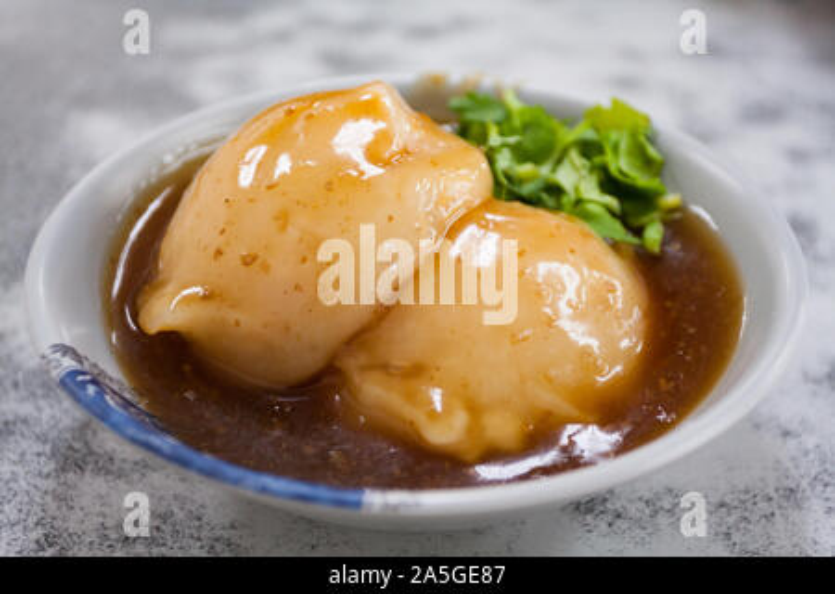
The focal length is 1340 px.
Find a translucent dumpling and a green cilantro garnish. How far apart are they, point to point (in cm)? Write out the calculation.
Translucent dumpling: at (288, 221), depth ≈ 23.8 cm
Green cilantro garnish: at (574, 164), depth ≈ 28.8 cm
Difference in the image plane ≈ 5.9 cm
Depth difference = 28.8 - 23.8 = 5.0 cm
Total distance = √(difference in the image plane² + depth difference²) = √(5.9² + 5.0²) = 7.7 cm
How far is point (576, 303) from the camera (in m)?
0.245
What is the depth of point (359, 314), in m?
0.240
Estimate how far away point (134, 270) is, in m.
0.269
